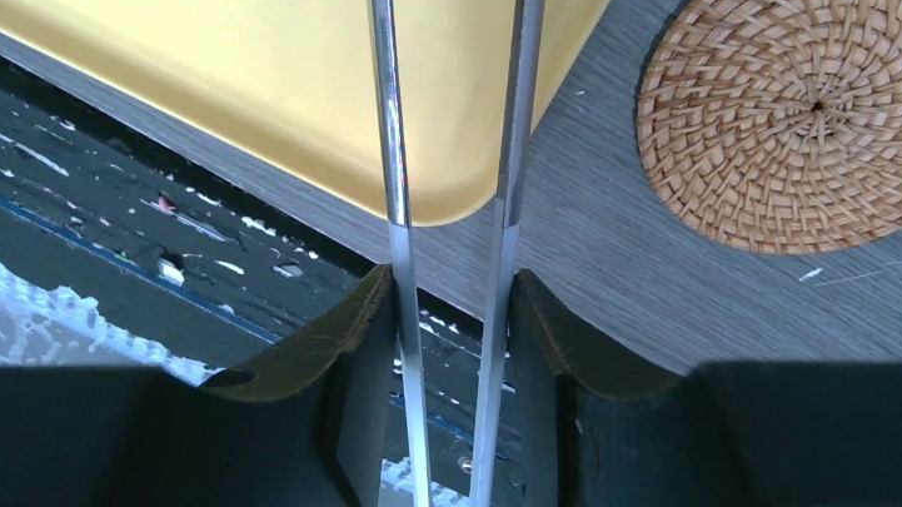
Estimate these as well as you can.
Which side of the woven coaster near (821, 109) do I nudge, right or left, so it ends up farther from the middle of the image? Left
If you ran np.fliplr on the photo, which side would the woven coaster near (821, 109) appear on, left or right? Left
